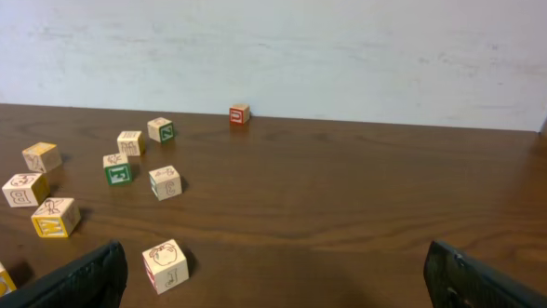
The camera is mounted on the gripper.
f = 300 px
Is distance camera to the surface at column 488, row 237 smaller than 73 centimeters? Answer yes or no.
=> Yes
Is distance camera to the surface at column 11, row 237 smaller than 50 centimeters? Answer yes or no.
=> Yes
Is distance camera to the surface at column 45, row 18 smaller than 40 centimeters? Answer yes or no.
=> No
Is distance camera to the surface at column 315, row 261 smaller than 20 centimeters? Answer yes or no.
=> No
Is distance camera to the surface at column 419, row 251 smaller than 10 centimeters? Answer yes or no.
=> No
